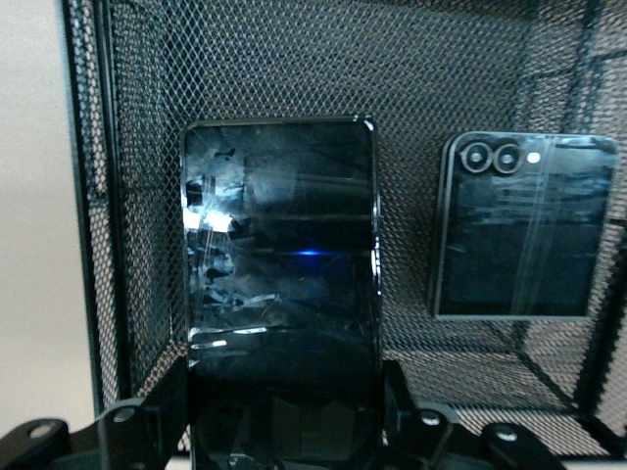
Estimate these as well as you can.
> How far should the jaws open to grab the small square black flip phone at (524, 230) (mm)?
72
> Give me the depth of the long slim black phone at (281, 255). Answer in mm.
131
